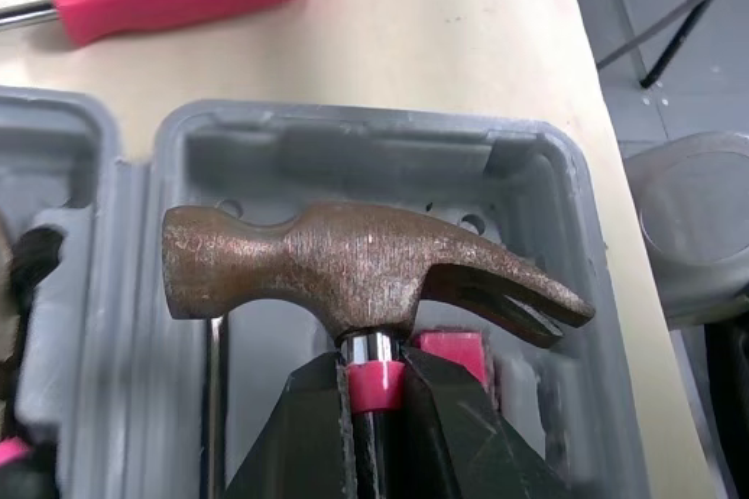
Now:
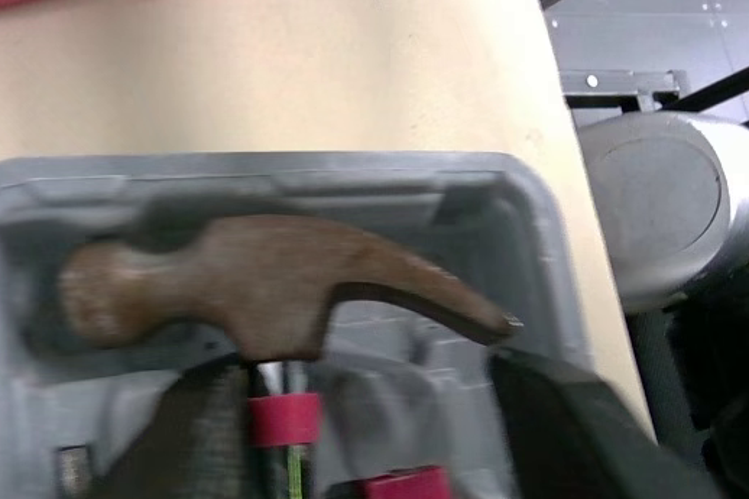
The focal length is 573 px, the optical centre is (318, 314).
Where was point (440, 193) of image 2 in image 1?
[490, 145]
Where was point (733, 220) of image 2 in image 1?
out of view
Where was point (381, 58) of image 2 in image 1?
[454, 62]
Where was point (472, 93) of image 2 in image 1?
[525, 89]
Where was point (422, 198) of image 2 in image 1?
[477, 148]
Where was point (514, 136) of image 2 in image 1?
[559, 121]
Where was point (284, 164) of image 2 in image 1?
[376, 115]
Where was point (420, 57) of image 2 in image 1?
[484, 62]
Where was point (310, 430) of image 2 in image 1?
moved
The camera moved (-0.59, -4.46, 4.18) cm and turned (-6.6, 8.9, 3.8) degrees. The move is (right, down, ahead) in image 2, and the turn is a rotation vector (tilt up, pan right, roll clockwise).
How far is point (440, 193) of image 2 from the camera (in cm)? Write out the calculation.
Match in image 1: (490, 145)
Lens distortion: small
Without the rotation = (490, 145) rotated by (6.6, -8.9, -3.8) degrees = (388, 69)
Parallax in y = 69 − 193 = -124 px
Pixels from centre = 69 − 314 = -245 px
Depth = (focal length × move down − pixels from centre × move ahead) ÷ parallax = (573 × (-4.46) − (-245) × 4.18) ÷ (-124) = (-2555.58 − (-1024.1)) ÷ (-124) = -1531.48 ÷ (-124) = 12.4 cm
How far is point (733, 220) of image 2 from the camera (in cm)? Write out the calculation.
Match in image 1: out of view, so can't triangulate
Depth by eye ≈ 22.8 cm
